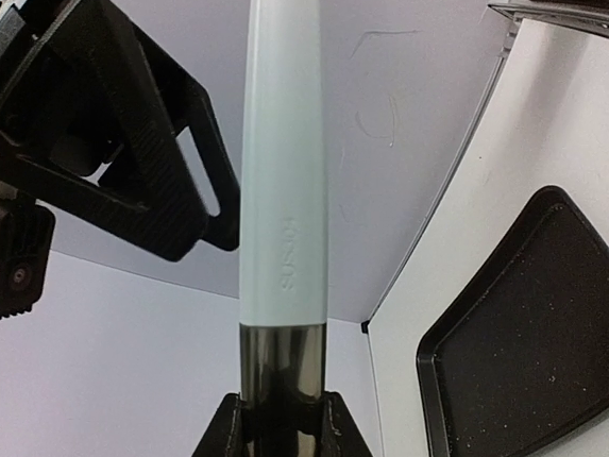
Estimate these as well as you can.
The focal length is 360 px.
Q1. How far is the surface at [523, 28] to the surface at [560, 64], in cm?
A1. I get 12.2 centimetres.

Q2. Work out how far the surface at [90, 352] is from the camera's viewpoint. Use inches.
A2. Approximately 23.3 inches.

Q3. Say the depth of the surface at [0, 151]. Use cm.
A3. The camera is 7.8 centimetres from the surface at [0, 151].

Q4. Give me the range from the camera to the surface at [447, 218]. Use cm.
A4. That's 58.6 centimetres.

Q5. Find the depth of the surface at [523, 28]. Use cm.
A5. Maybe 42.4 centimetres.

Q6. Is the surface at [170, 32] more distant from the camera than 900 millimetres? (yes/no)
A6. no

